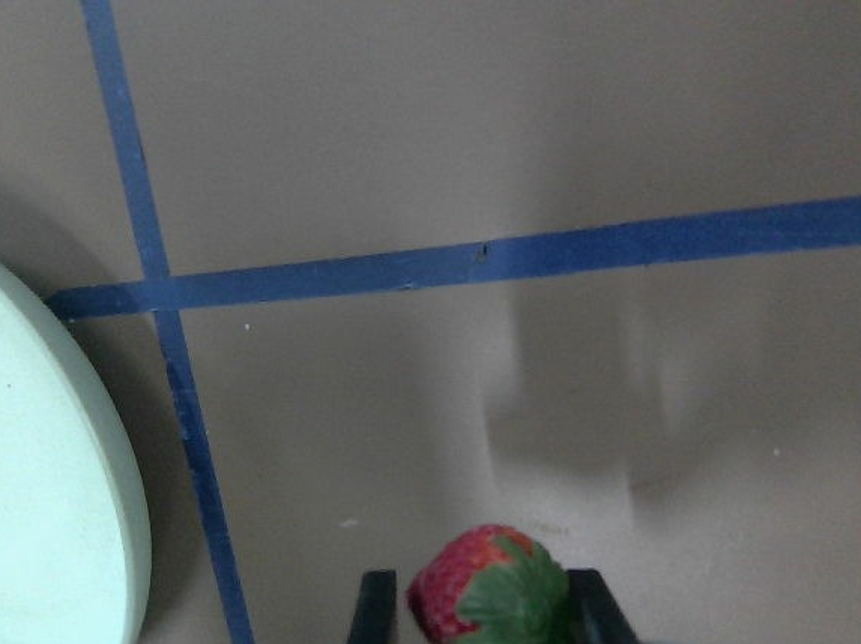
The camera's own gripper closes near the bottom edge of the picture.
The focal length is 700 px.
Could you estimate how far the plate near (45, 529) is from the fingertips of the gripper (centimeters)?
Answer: 16.4 cm
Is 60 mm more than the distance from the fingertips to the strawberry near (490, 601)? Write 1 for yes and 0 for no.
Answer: 1
